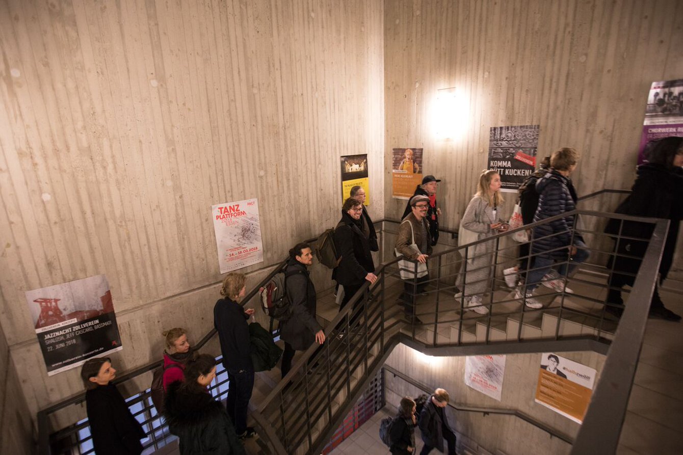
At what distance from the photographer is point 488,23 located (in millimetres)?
4605

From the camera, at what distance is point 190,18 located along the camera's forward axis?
147 inches

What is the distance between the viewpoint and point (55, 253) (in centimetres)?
320

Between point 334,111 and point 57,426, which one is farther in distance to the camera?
point 334,111

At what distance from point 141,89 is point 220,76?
896mm

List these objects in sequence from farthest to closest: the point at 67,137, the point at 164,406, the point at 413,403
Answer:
the point at 413,403 → the point at 67,137 → the point at 164,406

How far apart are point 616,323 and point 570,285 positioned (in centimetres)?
103

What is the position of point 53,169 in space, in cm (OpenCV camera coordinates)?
(-260, -52, 311)

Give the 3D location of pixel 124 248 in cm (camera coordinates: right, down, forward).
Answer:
(-226, 22, 358)

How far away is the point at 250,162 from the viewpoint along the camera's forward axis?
443cm

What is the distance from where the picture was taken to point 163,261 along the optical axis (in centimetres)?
388

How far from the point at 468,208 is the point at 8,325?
476cm

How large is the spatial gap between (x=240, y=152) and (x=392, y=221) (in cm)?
303

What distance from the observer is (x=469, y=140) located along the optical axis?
5090mm

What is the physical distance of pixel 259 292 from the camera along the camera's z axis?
4688mm

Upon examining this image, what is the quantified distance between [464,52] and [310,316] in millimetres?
4221

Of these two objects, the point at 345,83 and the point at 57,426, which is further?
the point at 345,83

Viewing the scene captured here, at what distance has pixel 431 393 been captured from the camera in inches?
243

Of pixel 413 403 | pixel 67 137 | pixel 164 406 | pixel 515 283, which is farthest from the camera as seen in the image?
pixel 413 403

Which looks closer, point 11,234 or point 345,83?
point 11,234

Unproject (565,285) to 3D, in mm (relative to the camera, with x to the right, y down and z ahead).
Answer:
(1968, 512, 3025)

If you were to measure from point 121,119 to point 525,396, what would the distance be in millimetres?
6069

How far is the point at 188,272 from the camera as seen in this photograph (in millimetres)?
4078
